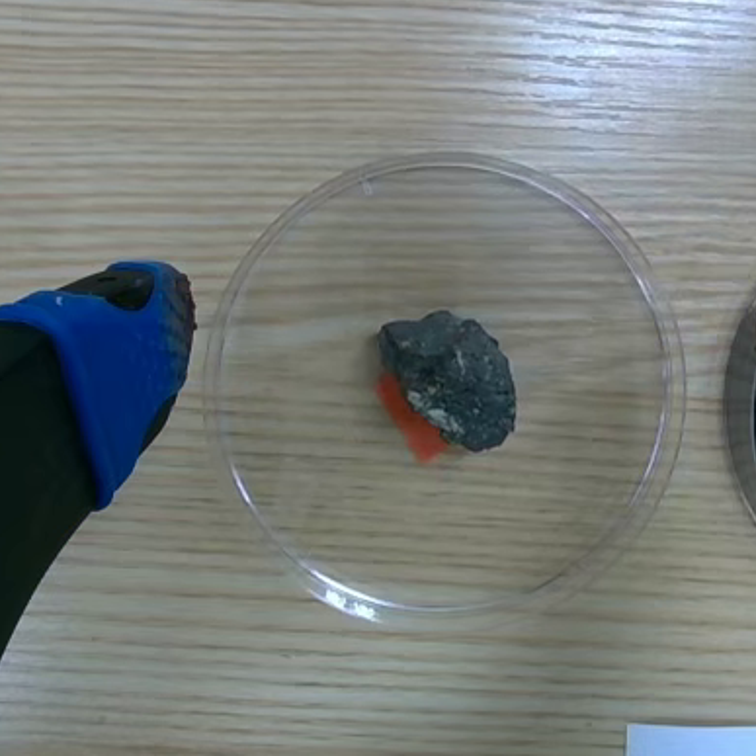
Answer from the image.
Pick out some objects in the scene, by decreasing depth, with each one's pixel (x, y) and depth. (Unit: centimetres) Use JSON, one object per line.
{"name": "orange paper piece", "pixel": [420, 436], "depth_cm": 15.6}
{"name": "clear petri dish", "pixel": [301, 434], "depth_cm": 15.6}
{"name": "dark gray rock", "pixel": [448, 368], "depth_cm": 15.0}

